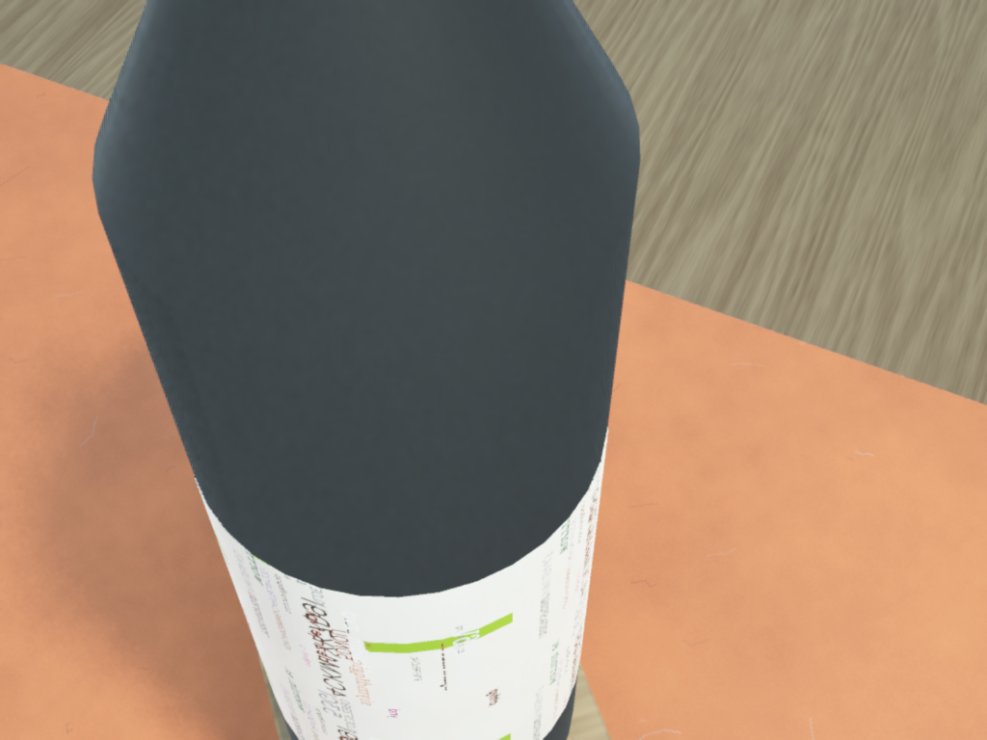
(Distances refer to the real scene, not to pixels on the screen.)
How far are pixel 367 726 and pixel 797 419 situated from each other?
284 mm

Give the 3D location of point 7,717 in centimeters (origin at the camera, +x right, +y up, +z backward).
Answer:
(-17.3, -12.4, -45.8)

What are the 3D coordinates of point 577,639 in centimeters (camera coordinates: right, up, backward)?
(2.1, -6.8, -32.7)

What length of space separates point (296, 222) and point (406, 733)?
0.546ft

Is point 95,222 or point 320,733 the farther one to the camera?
point 95,222

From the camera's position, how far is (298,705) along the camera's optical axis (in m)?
0.316

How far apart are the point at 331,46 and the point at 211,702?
1.140 ft

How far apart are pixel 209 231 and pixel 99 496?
0.359 m

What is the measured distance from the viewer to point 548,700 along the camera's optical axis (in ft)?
1.072

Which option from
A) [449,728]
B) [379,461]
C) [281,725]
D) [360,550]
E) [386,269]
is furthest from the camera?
[281,725]

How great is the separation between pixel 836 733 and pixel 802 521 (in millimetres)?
85

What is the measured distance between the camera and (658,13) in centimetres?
211.1

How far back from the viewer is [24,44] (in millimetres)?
2072

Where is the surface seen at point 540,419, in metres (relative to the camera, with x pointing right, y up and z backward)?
(0.008, -0.008, -0.214)

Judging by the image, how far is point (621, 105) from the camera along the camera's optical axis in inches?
7.97

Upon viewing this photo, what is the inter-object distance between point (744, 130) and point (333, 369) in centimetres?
184.4

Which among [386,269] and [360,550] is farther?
[360,550]

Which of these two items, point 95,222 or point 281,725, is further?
point 95,222

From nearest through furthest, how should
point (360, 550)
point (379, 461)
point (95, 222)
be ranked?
point (379, 461) → point (360, 550) → point (95, 222)

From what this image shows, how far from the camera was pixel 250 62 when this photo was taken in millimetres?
167

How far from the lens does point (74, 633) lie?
477mm

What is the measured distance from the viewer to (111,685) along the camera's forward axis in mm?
465

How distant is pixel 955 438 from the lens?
1.726ft
